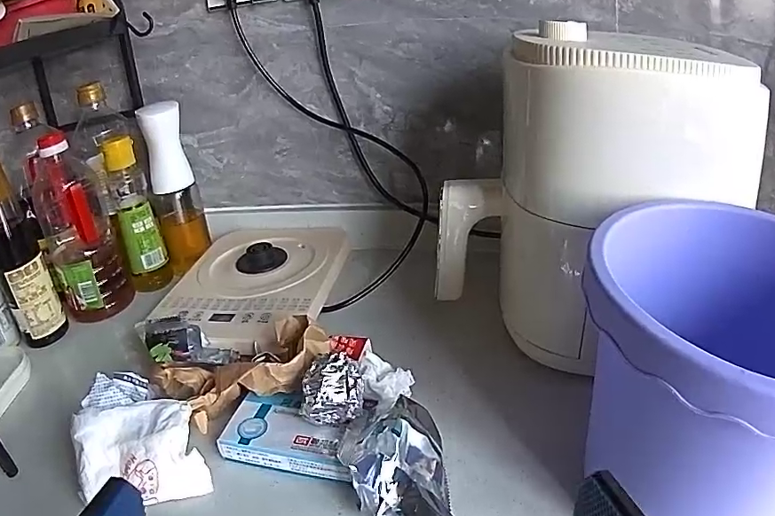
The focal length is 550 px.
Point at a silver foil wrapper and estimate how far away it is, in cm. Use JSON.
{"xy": [393, 456], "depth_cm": 31.7}
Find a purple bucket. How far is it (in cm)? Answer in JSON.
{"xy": [754, 343], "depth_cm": 30.8}
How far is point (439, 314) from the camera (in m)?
0.519
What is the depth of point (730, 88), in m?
0.269
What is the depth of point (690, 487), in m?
0.218
